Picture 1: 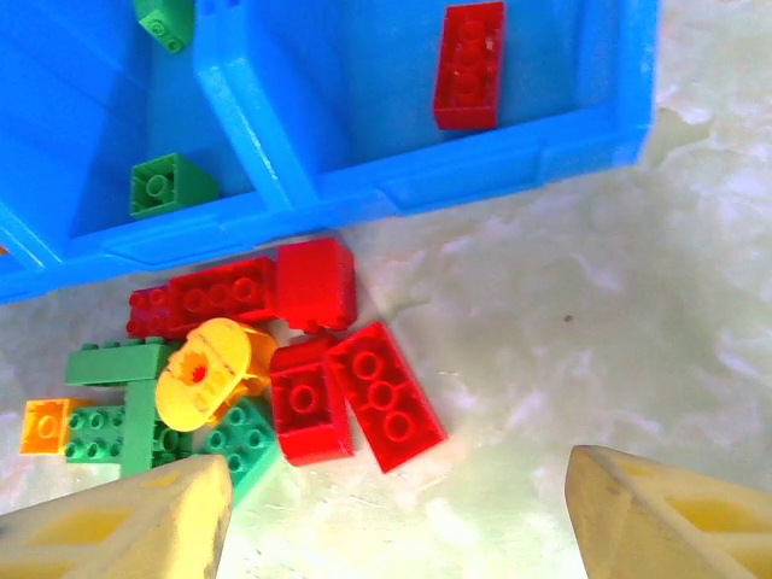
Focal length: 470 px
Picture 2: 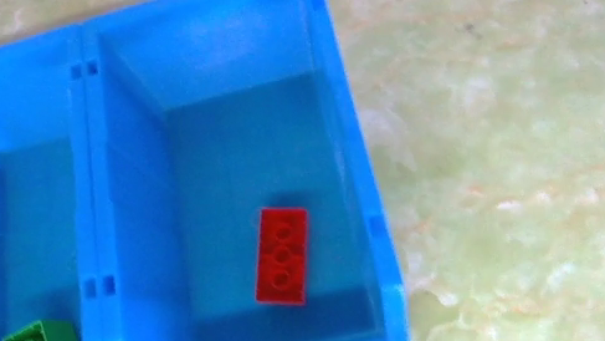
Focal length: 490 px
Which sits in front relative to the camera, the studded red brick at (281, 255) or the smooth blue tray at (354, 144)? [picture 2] smooth blue tray
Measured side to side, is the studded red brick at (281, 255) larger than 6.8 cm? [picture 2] No.
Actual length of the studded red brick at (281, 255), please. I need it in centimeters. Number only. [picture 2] 6.5
